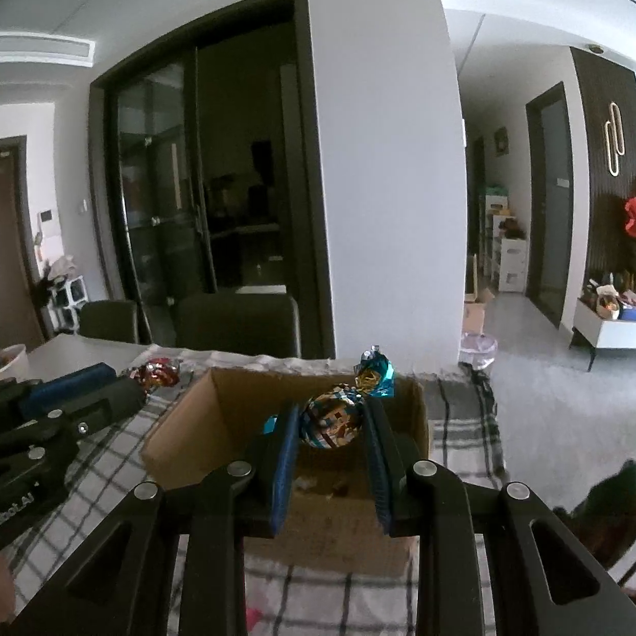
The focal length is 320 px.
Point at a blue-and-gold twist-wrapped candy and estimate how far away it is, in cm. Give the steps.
Position in the image: (332, 415)
Endpoints: (306, 442), (392, 366)
Apparent size = √((392 - 306)² + (442 - 366)²) = 115 px
Real size ≈ 4.4 cm
Distance from the camera = focal length · real size / apparent size = 320 · 4.4 / 115 = 12.2 cm
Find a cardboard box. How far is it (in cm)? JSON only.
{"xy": [330, 533], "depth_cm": 19.5}
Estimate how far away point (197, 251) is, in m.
1.612
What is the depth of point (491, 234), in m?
3.243
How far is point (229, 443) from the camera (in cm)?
37.2
